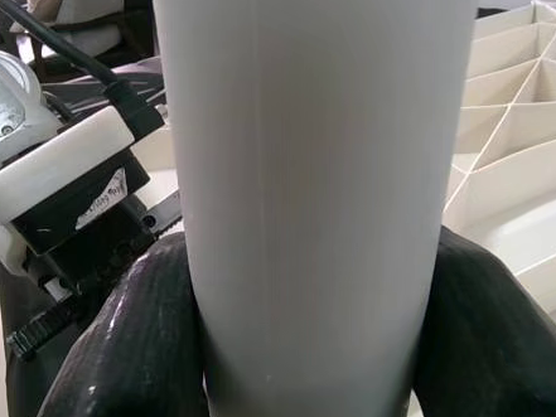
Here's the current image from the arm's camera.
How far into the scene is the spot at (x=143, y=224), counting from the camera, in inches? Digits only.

8.5

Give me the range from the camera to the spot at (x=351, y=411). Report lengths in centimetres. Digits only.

6.9

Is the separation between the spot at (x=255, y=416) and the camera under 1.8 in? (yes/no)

no

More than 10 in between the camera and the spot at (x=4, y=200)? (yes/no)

no

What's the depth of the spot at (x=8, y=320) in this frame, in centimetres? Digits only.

26.8

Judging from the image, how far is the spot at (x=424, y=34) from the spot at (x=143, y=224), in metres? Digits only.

0.179

